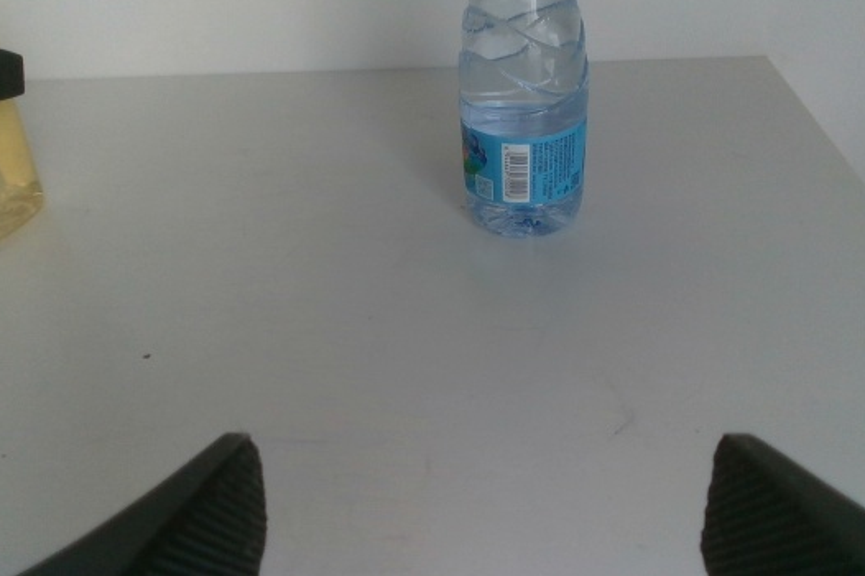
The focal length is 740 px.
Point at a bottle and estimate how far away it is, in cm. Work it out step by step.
Location: (522, 60)
Opposite edges: (461, 112), (586, 112)
Size in the image = 586 - 461 = 125 px
Actual size ≈ 6.3 cm
Depth = focal length · actual size / size in the image = 740 · 6.3 / 125 = 37.3 cm
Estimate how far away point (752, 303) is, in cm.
35.5
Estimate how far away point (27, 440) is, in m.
0.307
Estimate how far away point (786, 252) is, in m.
0.387
